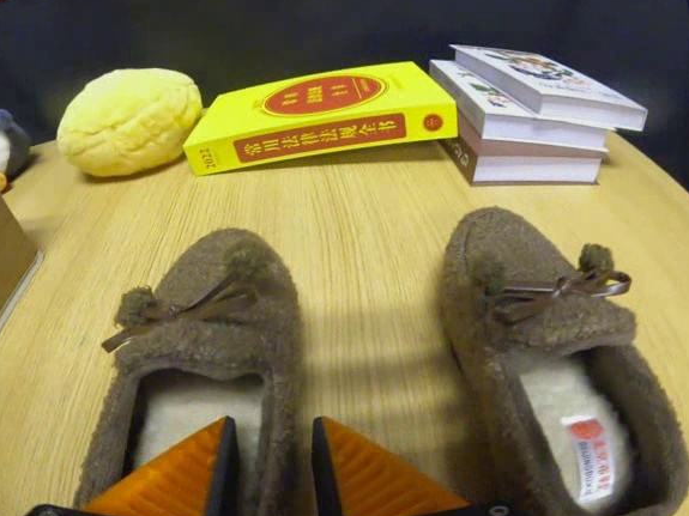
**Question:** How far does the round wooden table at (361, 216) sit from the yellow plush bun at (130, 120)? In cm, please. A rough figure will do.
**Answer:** A straight line from the yellow plush bun at (130, 120) to the round wooden table at (361, 216) would be 25 cm long.

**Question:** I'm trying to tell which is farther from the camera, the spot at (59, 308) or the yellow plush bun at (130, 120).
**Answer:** Checking the spot at (59, 308) against the yellow plush bun at (130, 120), the farther from the camera turns out to be the yellow plush bun at (130, 120).

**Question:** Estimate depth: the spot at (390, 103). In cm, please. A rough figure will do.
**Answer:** The spot at (390, 103) sits 34 cm from the camera.

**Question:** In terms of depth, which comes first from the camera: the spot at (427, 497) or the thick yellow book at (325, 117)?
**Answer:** Between the thick yellow book at (325, 117) and the spot at (427, 497), the nearer to the camera turns out to be the spot at (427, 497).

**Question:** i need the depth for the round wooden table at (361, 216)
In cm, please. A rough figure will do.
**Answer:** From the viewpoint of this photo, the round wooden table at (361, 216) is 30 cm away.

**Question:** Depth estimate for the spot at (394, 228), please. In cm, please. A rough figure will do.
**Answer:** The camera's distance to the spot at (394, 228) comes out to 29 cm.

